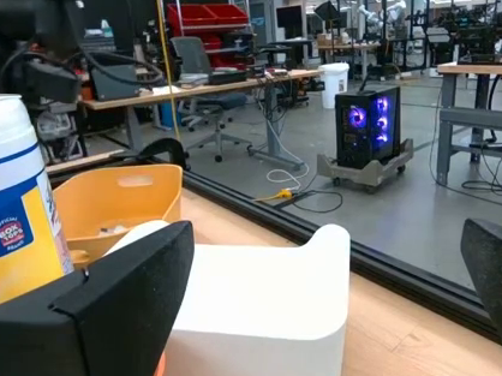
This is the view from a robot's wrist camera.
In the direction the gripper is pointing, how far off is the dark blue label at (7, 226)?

About 5.1cm.

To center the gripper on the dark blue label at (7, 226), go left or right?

left

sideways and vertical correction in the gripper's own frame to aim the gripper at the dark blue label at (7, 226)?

13.2cm to the left and 2.7cm down.

